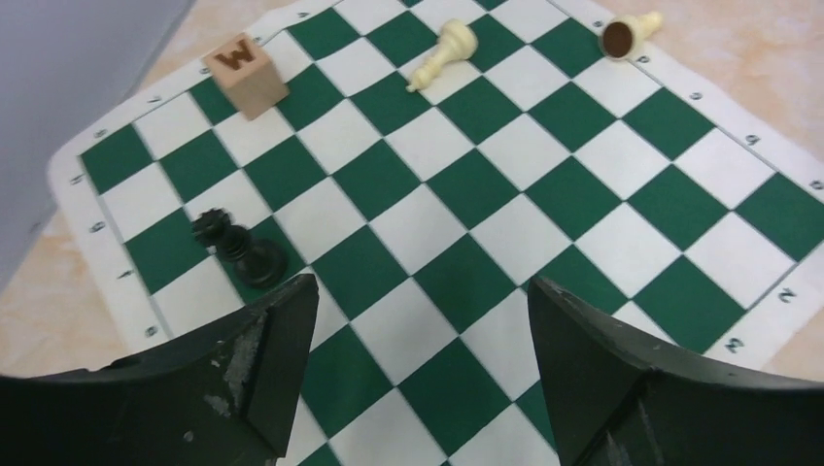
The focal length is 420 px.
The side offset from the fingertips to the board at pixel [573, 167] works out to 8.3 centimetres to the right.
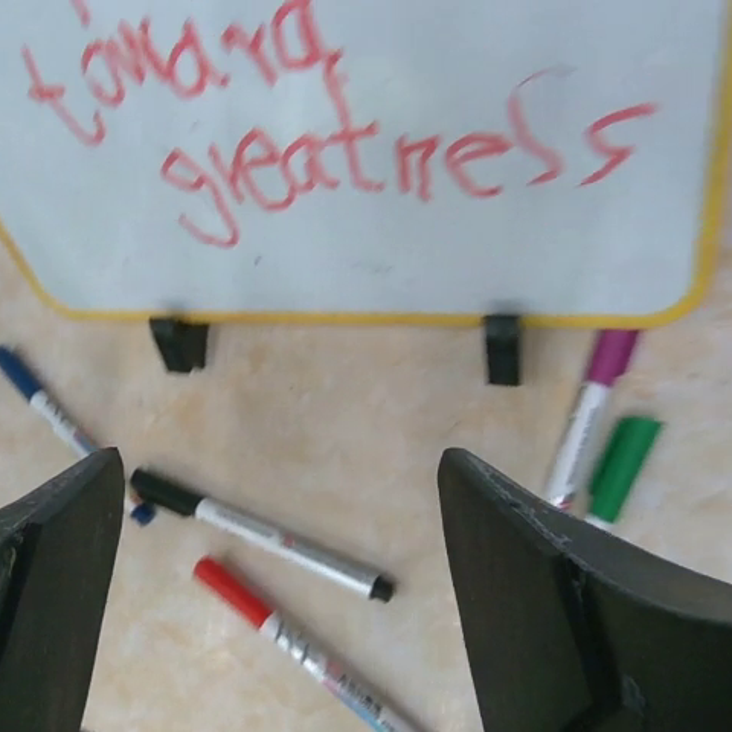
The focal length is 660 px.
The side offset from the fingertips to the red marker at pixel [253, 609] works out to 1.7 centimetres to the left.
